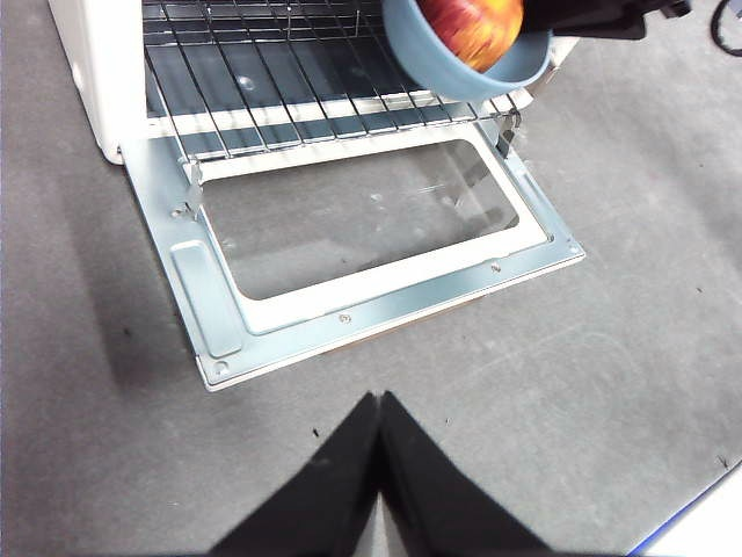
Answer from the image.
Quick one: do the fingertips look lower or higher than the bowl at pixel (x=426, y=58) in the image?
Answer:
Lower.
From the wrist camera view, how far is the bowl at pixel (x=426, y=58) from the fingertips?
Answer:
27.5 centimetres.
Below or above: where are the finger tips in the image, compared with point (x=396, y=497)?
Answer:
Above.
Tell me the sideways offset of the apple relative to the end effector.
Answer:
6.1 centimetres to the right.
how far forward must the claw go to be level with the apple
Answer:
26.4 centimetres.
